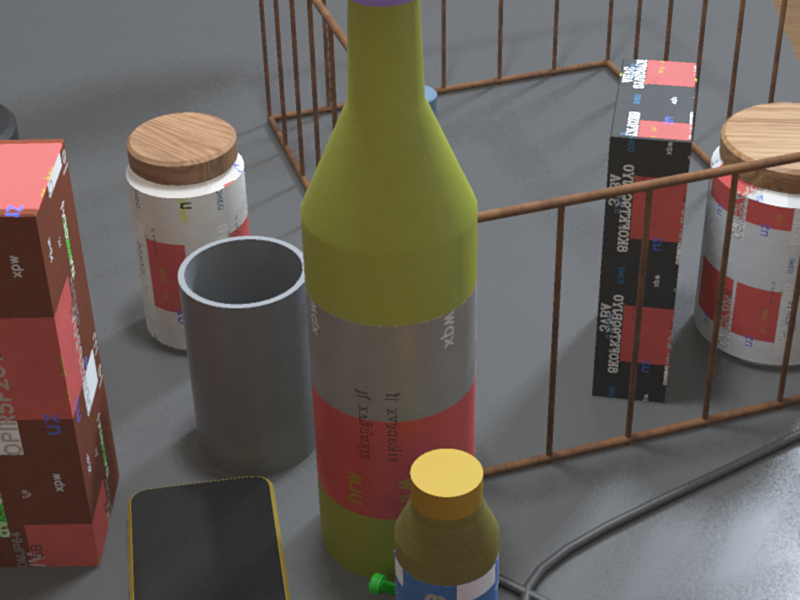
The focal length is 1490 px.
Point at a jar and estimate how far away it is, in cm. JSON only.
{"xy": [181, 205], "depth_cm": 80.4}
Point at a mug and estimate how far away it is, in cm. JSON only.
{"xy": [248, 354], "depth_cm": 73.2}
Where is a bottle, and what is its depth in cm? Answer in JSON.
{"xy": [446, 532], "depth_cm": 61.4}
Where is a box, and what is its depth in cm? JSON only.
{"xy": [634, 157], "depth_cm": 73.8}
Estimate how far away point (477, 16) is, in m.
1.250
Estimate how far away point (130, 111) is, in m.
1.119
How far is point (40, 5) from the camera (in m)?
1.286
